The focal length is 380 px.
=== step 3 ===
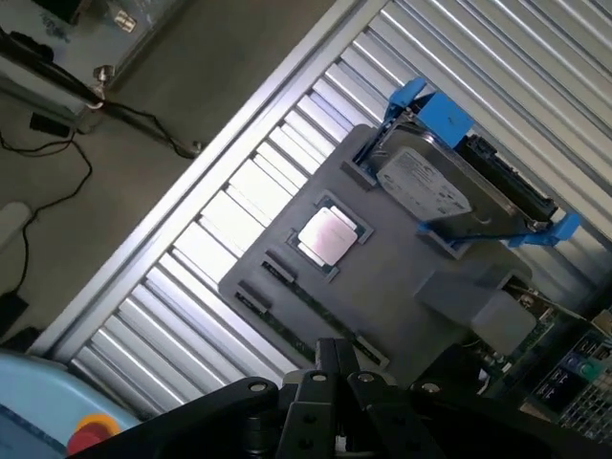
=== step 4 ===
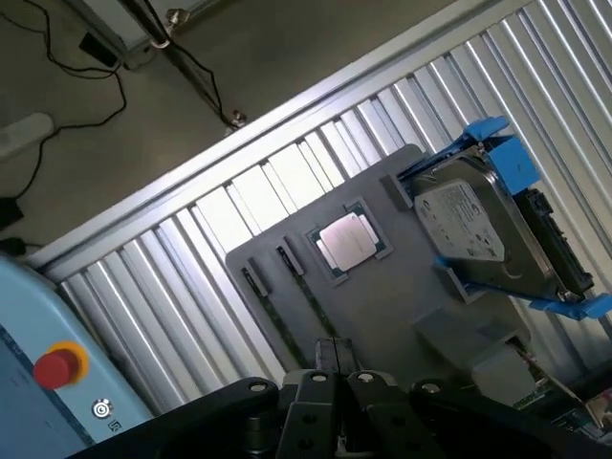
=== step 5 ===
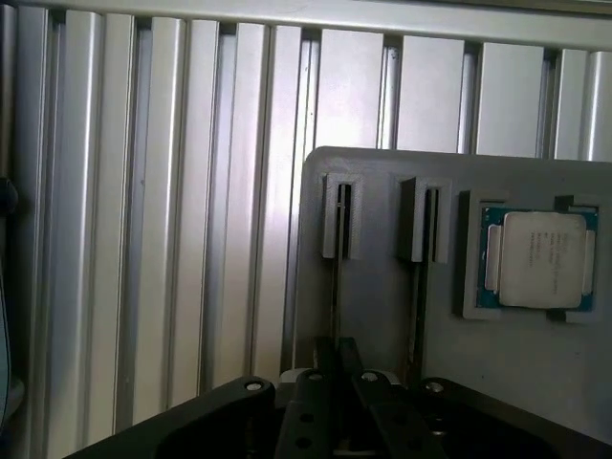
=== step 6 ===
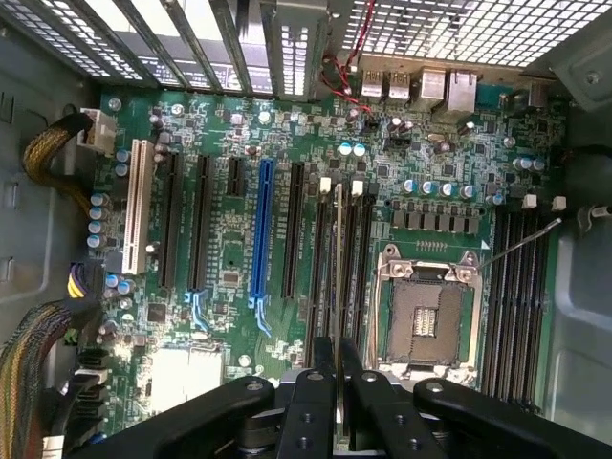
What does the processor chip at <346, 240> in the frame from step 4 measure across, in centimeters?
It's about 4.8 cm across.
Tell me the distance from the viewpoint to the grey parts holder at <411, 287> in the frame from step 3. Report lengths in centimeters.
34.6 cm, roughly.
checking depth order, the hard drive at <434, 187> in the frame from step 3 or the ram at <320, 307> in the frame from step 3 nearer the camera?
That's the hard drive.
